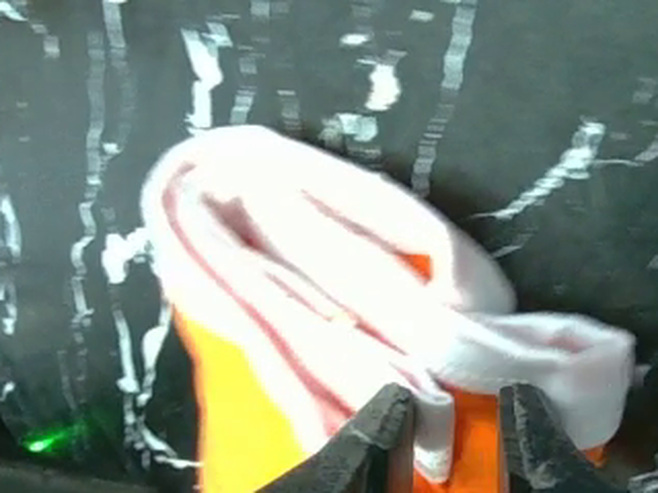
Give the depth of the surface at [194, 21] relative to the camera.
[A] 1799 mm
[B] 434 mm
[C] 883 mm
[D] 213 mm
D
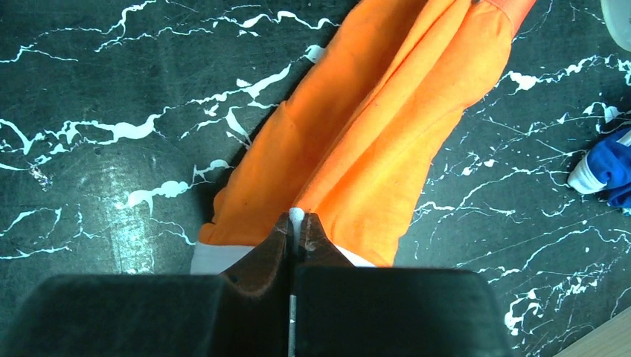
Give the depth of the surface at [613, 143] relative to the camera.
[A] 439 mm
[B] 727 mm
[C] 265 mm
C
